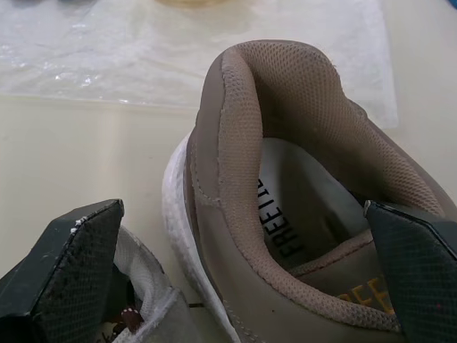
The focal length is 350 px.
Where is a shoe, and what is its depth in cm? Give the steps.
Pixel: (279, 163)
Opposite edges: (204, 300), (421, 168)
Apparent size = sqrt((421 - 204)^2 + (300 - 168)^2) = 254 px
Actual size ≈ 9.6 cm
Distance from the camera = focal length * actual size / apparent size = 350 * 9.6 / 254 = 13.2 cm
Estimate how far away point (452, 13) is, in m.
0.268
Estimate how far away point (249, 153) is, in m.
0.101
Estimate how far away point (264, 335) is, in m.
0.098
